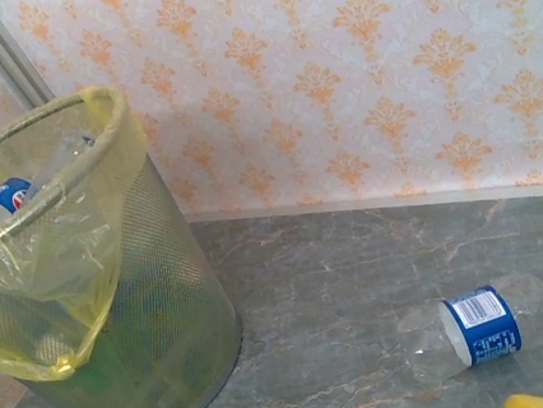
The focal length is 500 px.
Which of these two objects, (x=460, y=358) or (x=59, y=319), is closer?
(x=59, y=319)

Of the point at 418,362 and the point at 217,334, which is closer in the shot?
the point at 418,362

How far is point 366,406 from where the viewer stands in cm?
43.2

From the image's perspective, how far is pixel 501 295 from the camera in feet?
1.324

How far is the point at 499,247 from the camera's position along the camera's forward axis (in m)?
0.513

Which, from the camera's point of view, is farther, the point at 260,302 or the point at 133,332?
the point at 260,302

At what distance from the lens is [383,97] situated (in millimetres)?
584

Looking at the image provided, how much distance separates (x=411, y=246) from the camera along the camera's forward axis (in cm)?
56.0

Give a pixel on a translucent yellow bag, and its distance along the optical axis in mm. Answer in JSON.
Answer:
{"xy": [102, 310], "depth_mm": 376}

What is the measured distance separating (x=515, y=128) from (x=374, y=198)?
0.186 meters

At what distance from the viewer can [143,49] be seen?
0.652 metres

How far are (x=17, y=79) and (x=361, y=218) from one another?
1.759 feet

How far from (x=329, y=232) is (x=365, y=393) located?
9.24 inches

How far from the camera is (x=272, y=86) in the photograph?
625 mm

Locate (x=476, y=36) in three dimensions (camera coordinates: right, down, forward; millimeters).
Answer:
(200, -164, 507)

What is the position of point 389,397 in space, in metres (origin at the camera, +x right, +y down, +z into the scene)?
(0.103, 0.169, 0.431)

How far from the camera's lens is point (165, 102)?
0.701 metres

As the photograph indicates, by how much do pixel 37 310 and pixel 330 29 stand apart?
40.7 cm
